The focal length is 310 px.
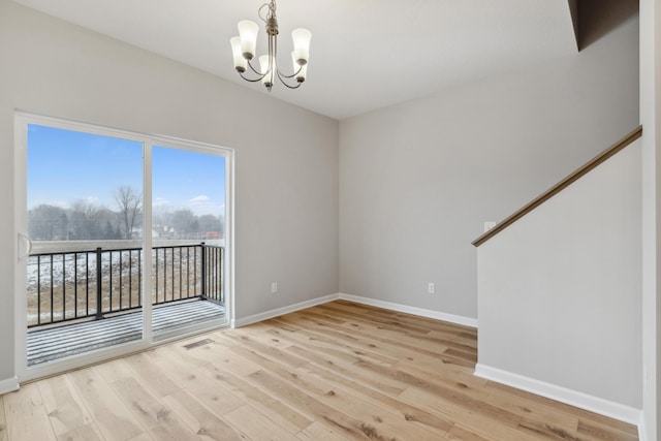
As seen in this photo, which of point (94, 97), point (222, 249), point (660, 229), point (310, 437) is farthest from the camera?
point (222, 249)

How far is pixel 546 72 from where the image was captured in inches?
122

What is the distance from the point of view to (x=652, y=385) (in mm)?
1496

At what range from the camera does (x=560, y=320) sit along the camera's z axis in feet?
6.97

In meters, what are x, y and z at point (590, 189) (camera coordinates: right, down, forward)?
(1.69, -0.20, 2.02)

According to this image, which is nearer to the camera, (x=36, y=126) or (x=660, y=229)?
(x=660, y=229)

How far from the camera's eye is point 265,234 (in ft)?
12.9

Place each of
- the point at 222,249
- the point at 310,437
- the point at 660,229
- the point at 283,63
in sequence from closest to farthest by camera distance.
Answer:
the point at 660,229
the point at 310,437
the point at 283,63
the point at 222,249

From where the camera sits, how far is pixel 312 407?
2051 millimetres

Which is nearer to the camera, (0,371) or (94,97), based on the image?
(0,371)

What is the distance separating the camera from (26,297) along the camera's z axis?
2387 millimetres

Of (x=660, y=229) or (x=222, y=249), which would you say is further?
(x=222, y=249)

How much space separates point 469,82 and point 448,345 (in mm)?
2881

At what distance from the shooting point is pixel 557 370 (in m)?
2.14

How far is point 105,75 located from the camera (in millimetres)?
2668

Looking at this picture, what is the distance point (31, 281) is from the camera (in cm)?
245

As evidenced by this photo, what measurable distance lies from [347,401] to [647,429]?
1.64 m

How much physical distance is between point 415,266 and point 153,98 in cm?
348

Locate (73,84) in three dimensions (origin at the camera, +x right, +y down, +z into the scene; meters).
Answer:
(-2.08, -1.11, 2.51)

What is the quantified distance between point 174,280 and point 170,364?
48.7 inches

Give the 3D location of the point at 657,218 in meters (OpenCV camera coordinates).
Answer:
(1.46, -0.01, 1.39)

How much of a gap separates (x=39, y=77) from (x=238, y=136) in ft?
5.57

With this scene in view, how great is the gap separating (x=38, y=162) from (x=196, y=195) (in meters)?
1.29
